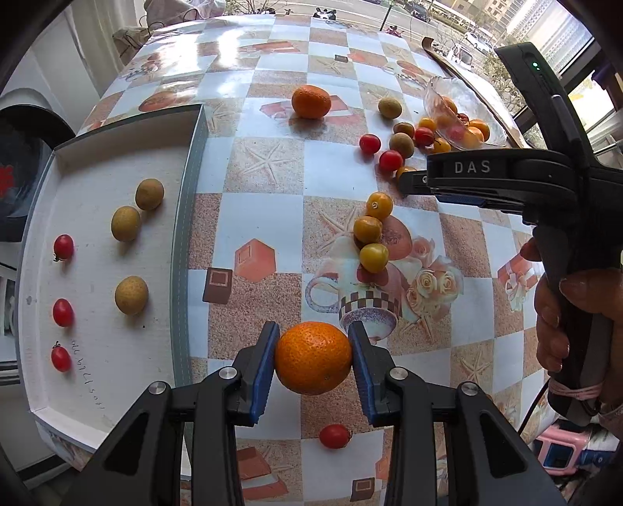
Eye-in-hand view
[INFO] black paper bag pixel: no black paper bag in view
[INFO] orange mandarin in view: yes
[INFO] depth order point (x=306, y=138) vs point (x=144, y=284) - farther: point (x=306, y=138)
